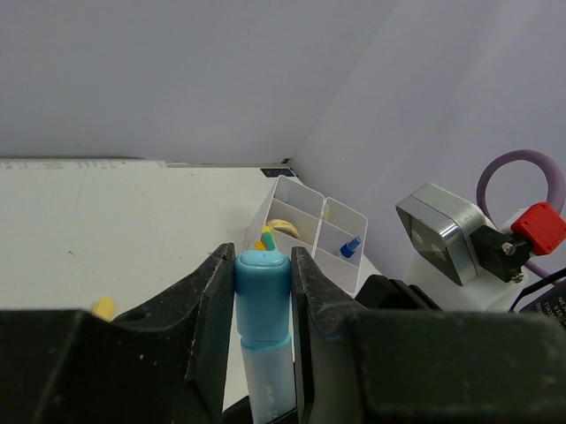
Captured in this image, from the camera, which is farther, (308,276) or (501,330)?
(308,276)

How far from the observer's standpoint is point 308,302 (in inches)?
3.35

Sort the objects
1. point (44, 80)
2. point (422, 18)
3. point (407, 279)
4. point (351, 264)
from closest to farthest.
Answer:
1. point (407, 279)
2. point (44, 80)
3. point (351, 264)
4. point (422, 18)

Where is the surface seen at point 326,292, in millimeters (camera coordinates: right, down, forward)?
(13, 21, 92)

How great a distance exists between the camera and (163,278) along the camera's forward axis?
506 millimetres

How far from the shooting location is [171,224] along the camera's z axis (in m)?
0.588

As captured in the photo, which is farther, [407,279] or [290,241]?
[290,241]

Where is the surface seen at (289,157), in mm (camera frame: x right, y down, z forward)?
(39, -167, 1006)

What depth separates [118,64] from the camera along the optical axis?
1.737 ft

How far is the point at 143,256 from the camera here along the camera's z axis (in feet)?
1.691

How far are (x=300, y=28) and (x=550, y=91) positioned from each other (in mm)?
468

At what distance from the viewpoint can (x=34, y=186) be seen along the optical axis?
0.507 metres

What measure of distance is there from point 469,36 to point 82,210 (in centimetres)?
78.1

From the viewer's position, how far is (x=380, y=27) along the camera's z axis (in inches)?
31.68

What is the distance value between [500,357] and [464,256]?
5.89 inches

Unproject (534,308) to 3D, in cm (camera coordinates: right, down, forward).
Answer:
(15.0, 5.4, 19.9)

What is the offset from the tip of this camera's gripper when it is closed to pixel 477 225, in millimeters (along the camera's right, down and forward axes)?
(97, -12, 8)

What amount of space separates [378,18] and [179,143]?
1.740 feet

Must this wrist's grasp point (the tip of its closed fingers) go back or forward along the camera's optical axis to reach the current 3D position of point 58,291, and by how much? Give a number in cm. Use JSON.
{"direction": "forward", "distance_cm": 26.8}

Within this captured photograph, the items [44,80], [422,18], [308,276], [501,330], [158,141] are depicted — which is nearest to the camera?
[501,330]

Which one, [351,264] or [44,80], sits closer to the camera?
[44,80]

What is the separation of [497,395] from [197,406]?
0.067 meters

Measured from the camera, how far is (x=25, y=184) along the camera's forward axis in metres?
0.503

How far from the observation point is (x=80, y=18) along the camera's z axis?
0.455 metres

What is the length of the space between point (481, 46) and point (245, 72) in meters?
0.467

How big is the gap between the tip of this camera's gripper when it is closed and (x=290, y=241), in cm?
43.1

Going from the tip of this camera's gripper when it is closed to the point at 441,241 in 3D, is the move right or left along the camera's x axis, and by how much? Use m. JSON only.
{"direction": "right", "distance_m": 0.083}
